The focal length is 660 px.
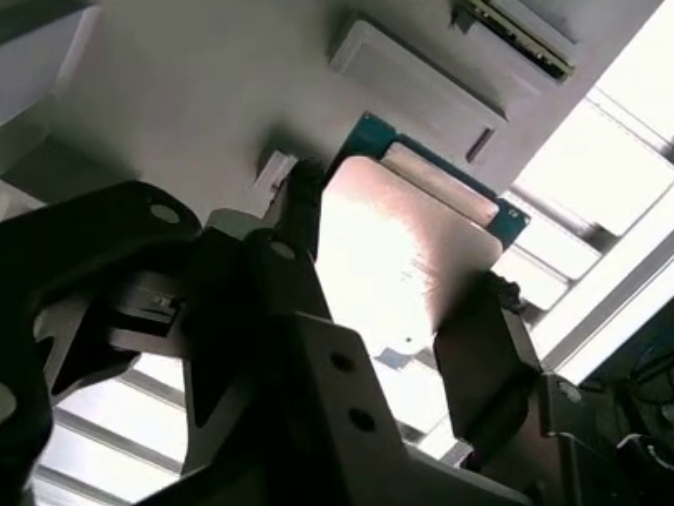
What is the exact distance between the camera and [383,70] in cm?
20.2

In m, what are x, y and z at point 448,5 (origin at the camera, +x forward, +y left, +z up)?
(0.202, -0.033, 0.074)

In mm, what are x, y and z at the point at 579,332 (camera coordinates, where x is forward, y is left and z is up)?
(266, -99, -32)

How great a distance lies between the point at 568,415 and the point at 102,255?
0.08 meters

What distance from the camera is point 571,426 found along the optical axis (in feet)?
0.34

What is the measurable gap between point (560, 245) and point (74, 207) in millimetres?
193

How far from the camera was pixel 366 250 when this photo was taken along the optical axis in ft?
0.48

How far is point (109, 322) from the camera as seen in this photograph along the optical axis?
3.99 inches

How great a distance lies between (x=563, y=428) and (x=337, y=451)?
0.05 meters

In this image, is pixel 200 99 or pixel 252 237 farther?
pixel 200 99

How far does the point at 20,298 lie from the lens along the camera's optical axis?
3.07 inches

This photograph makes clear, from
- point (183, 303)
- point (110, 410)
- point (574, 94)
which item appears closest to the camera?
point (183, 303)

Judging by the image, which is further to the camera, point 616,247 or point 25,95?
point 616,247

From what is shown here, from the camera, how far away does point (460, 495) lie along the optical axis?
0.264ft

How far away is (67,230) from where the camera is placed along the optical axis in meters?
0.09

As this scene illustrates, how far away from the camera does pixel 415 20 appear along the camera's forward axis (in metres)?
0.20

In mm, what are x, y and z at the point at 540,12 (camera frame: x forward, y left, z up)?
(201, -61, 71)

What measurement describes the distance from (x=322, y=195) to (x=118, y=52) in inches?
4.36

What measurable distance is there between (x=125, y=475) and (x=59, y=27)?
0.699 feet

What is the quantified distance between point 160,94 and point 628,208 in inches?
6.60

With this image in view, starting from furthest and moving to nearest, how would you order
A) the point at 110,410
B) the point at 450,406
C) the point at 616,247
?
the point at 110,410
the point at 616,247
the point at 450,406

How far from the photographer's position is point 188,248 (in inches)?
4.19

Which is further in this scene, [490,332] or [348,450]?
[490,332]
